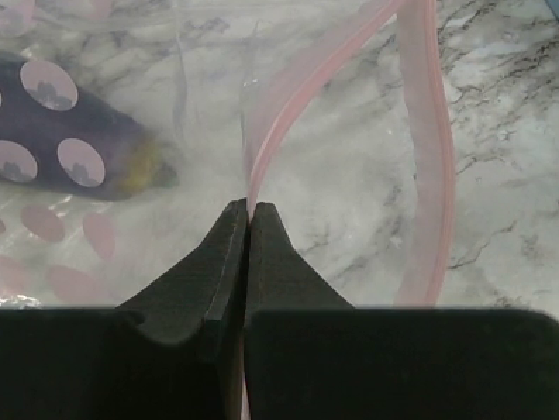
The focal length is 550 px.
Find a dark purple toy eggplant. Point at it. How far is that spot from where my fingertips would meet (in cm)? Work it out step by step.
Where the fingertips would meet: pixel (252, 215), depth ≈ 14.9 cm
Dark purple toy eggplant: pixel (9, 113), depth ≈ 33.5 cm
Forward = object depth - fingertip depth = 33.5 - 14.9 = 18.6 cm
Right of the fingertips ≈ -15.7 cm
Down from the fingertips ≈ -3.8 cm
Total distance = √(forward² + right² + down²) = √(18.6² + (-15.7)² + (-3.8)²) = 24.6 cm
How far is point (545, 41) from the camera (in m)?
0.378
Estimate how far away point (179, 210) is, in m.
0.354
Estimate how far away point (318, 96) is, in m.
0.370
